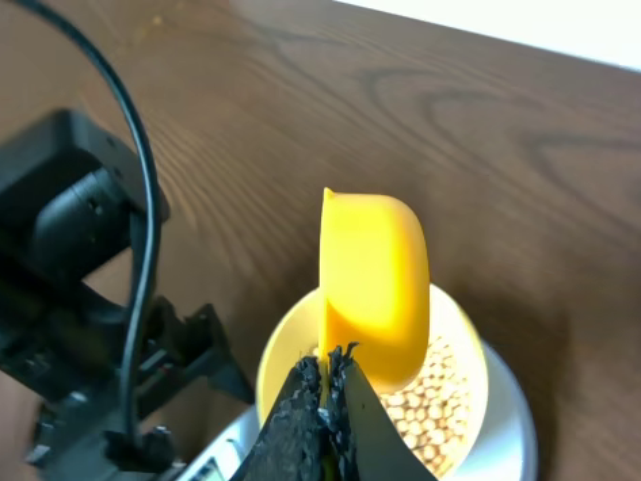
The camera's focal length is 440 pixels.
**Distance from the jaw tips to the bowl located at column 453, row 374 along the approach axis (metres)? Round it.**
0.11

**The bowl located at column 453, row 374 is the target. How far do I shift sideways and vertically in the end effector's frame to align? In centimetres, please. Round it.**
right 7, then down 9

